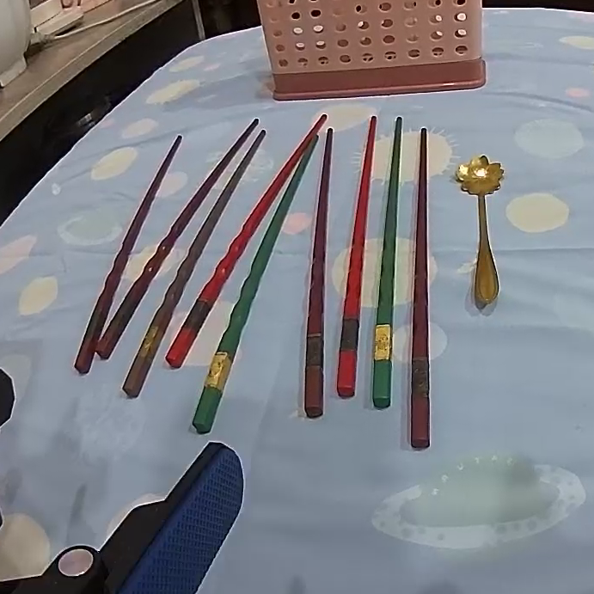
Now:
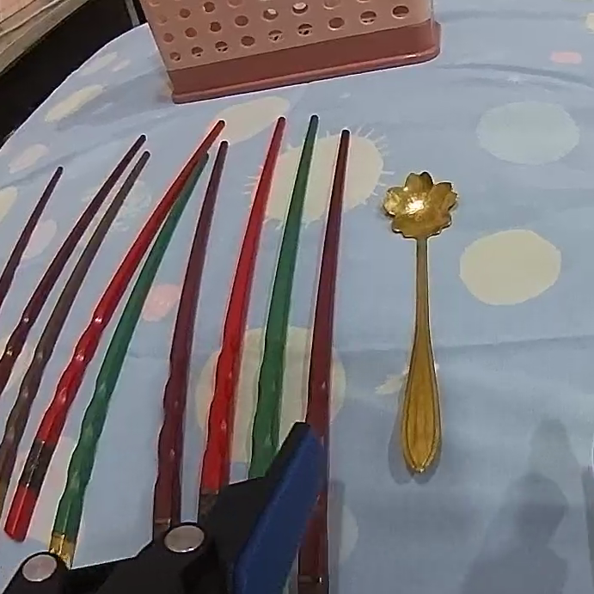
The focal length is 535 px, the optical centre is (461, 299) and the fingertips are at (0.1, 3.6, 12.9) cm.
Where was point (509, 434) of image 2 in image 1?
[538, 294]
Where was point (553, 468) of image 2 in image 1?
[564, 312]
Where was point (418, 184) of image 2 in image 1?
[479, 162]
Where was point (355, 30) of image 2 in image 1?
[427, 60]
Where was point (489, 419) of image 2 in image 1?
[527, 287]
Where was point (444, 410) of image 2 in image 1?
[500, 281]
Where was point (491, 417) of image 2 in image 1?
[528, 286]
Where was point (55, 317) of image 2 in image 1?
[203, 231]
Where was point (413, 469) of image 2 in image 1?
[481, 309]
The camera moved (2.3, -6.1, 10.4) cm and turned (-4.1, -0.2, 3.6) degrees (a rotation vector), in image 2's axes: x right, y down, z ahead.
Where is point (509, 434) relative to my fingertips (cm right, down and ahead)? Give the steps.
Match in image 1: (538, 294)
Lens distortion: small
Corrected for the turn = (538, 294) rotated by (4.1, 0.2, -3.6) degrees = (539, 251)
Disparity in y = 251 - 434 = -183 px
Pixels from centre = 251 - 299 = -48 px
Depth = (focal length · move down - pixels from centre · move ahead) / disparity = (535 · (-6.1) - (-48) · 10.4) / (-183) = (-3263.5 - (-499.2)) / (-183) = -2764.3 / (-183) = 15.1 cm
Right of the camera = (x - centre x) · depth / focal length = (509 - 461) · 15.1 / 535 = 1.4 cm
Down from the camera = (y - centre y) · depth / focal length = (434 - 299) · 15.1 / 535 = 3.8 cm
From the fingertips = (right, down, depth) - fingertips = (1.4, 3.8, 15.1) - (0.1, 3.6, 12.9) = (1.3, 0.2, 2.2) cm
Between the fingers? no
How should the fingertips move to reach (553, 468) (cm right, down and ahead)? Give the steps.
Match in image 1: (564, 312)
Lens distortion: small
Corrected for the turn = (564, 312) rotated by (4.1, 0.2, -3.6) degrees = (565, 267)
Disparity in y = 267 - 468 = -201 px
Pixels from centre = 267 - 299 = -32 px
Depth = (focal length · move down - pixels from centre · move ahead) / disparity = (535 · (-6.1) - (-32) · 10.4) / (-201) = (-3263.5 - (-332.8)) / (-201) = -2930.7 / (-201) = 14.6 cm
Right of the camera ≈ 2.6 cm
Down from the camera ≈ 4.9 cm
From the fingertips = (right, down, depth) - fingertips = (2.6, 4.9, 14.6) - (0.1, 3.6, 12.9) = (2.5, 1.3, 1.7) cm
Between the fingers? maybe
